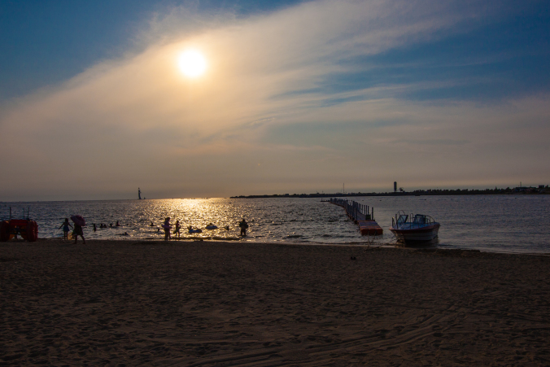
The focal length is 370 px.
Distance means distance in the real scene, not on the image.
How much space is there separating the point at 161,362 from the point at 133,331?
1.84 metres

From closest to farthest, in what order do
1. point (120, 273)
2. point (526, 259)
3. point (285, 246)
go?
1. point (120, 273)
2. point (526, 259)
3. point (285, 246)

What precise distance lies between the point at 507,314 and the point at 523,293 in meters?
2.72

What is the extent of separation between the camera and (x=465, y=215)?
6774 cm

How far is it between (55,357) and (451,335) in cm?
735

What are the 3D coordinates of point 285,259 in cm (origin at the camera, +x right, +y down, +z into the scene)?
(54, 392, 1838)

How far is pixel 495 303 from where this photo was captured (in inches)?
367

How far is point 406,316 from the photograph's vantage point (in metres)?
8.39

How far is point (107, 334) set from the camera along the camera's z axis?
24.3ft

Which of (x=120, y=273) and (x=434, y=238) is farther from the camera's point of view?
(x=434, y=238)

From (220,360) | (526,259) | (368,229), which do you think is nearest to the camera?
(220,360)

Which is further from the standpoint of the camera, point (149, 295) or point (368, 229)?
point (368, 229)

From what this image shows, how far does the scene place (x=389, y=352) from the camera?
20.7ft

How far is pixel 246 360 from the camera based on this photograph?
20.1 feet

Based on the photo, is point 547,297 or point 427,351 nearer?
point 427,351

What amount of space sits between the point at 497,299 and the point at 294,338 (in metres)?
6.46

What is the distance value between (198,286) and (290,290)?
3024mm

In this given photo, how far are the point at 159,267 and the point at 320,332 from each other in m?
10.3

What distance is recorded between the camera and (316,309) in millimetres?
9134

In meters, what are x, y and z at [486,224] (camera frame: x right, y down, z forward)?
(27.80, 5.54, 46.81)

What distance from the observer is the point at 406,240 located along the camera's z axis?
26666 millimetres

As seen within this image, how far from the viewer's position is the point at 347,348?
656cm

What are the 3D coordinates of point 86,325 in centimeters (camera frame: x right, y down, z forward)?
(-405, 311, 792)
